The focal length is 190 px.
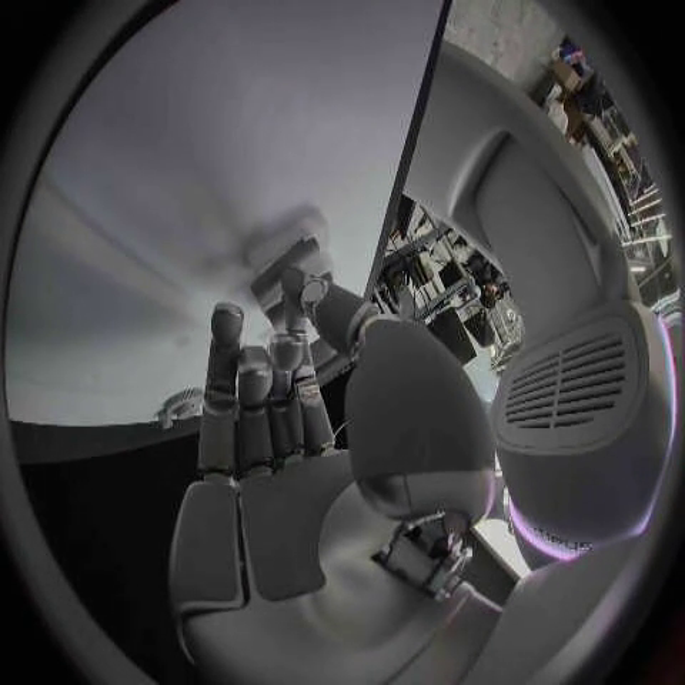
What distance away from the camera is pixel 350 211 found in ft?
0.447

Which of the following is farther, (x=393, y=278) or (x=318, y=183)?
(x=393, y=278)

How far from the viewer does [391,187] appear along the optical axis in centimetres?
13.6

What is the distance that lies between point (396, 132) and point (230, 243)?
0.383 feet

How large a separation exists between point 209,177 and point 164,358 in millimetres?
145

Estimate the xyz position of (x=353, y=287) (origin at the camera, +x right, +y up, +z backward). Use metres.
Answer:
(0.022, 0.061, -0.266)

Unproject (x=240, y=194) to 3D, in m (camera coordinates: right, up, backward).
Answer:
(-0.049, 0.060, -0.079)

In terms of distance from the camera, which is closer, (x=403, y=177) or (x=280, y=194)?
(x=280, y=194)

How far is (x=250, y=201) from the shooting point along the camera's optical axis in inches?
3.40

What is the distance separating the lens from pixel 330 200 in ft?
0.382

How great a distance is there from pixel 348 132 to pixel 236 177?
0.061 meters

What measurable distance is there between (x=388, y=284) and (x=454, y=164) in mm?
1055

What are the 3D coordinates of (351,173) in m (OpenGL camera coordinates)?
(0.009, 0.087, -0.106)

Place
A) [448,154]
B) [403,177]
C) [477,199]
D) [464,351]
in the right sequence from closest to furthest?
[403,177] < [448,154] < [477,199] < [464,351]

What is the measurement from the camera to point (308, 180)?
0.314 ft

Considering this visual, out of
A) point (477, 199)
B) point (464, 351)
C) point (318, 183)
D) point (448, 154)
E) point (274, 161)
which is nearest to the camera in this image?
point (274, 161)

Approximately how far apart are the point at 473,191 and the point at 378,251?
0.677ft

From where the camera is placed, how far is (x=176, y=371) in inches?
6.37

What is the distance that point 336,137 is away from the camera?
8.0 centimetres

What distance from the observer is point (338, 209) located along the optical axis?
128mm

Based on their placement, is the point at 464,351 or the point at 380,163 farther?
the point at 464,351

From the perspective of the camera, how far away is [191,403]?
21.8 cm

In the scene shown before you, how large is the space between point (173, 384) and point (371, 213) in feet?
0.853
